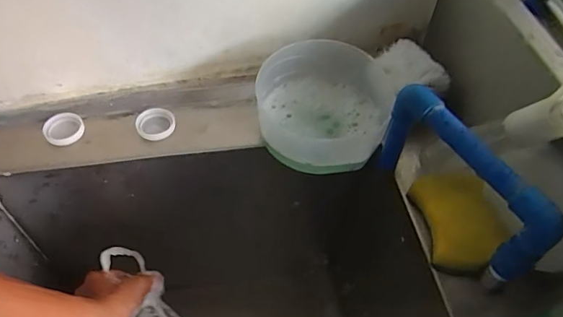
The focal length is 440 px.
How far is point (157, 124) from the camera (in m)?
0.525
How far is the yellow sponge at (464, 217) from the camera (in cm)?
43.9
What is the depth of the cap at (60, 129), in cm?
52.7
